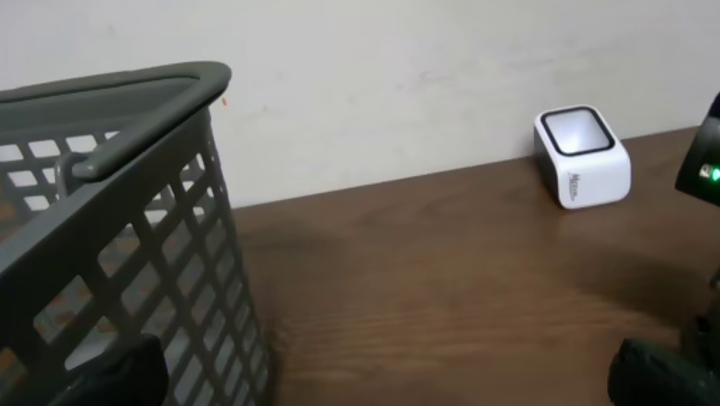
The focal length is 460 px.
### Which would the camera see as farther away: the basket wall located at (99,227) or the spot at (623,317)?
spot at (623,317)

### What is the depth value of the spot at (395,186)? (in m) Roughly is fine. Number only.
0.68

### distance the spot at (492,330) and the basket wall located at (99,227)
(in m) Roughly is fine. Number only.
0.34

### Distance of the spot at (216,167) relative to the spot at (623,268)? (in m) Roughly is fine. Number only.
0.40

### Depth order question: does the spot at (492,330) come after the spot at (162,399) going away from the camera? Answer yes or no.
Yes

